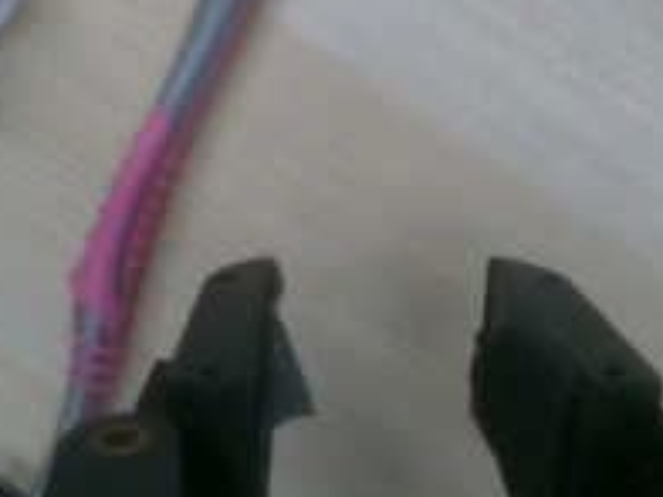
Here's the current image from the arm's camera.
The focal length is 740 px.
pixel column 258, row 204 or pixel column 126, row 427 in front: pixel column 126, row 427
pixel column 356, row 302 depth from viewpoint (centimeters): 13.5
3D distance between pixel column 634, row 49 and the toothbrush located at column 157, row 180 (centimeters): 8.6
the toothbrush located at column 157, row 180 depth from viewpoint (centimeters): 13.3
